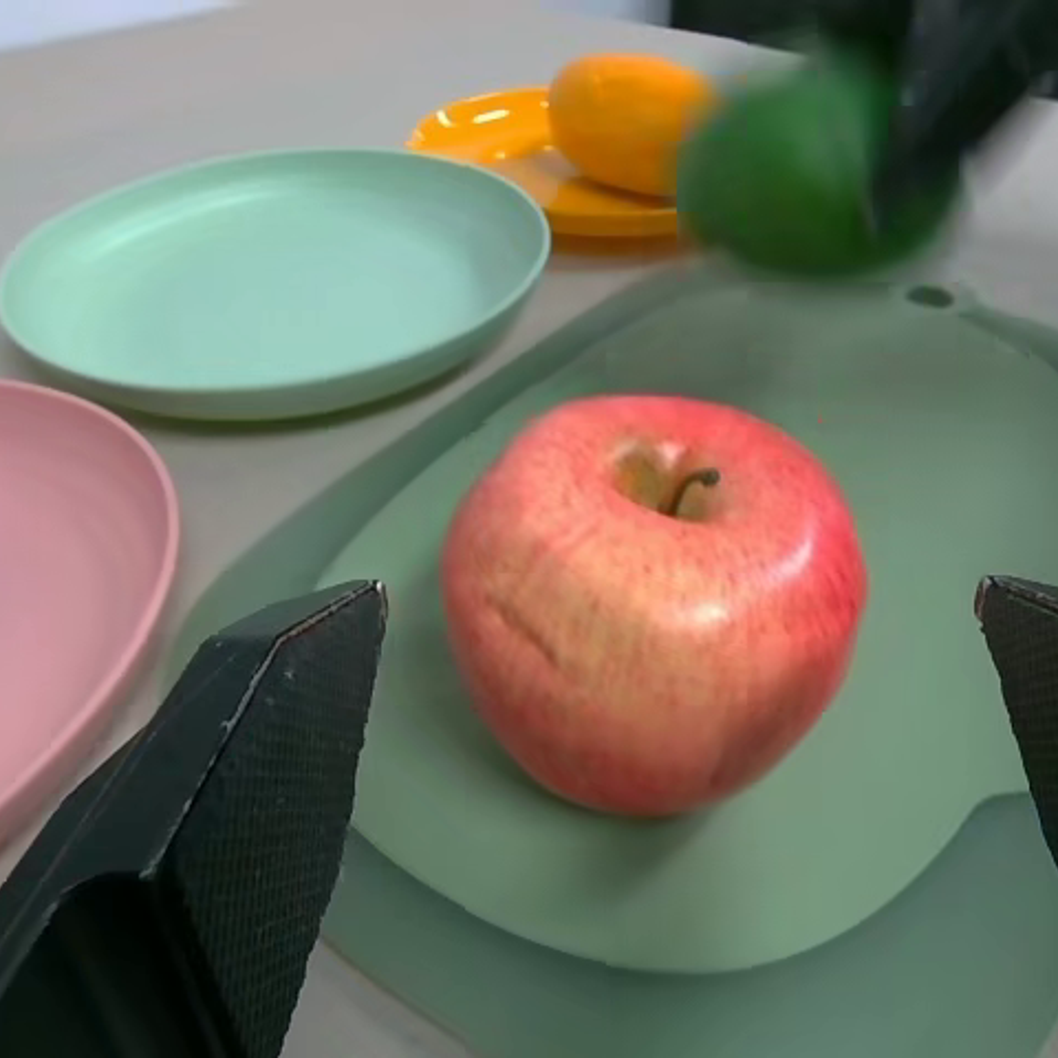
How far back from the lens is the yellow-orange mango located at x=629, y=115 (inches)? About 15.2 inches.
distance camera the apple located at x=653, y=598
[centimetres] About 13.8 centimetres from the camera.
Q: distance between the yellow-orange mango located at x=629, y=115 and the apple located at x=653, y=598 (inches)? ~12.5 inches
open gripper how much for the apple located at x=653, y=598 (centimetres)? It measures about 7.8 centimetres.
